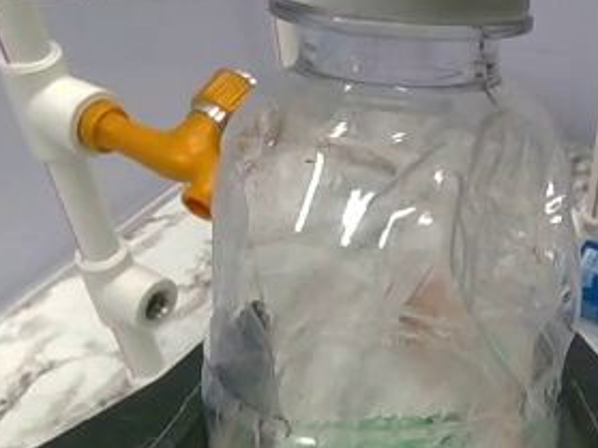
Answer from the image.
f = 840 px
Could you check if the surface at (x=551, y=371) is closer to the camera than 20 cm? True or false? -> true
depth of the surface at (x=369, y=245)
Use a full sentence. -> Looking through the camera, the surface at (x=369, y=245) is about 9.1 cm away.
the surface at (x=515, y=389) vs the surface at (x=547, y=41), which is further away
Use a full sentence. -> Between the surface at (x=515, y=389) and the surface at (x=547, y=41), the object deeper in the scene is the surface at (x=547, y=41).
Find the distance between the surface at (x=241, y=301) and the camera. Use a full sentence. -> The surface at (x=241, y=301) appears at a camera distance of 9.7 cm.
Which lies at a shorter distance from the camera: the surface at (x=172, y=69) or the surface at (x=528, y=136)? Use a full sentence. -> For the surface at (x=172, y=69) versus the surface at (x=528, y=136), closer to the camera is the surface at (x=528, y=136).
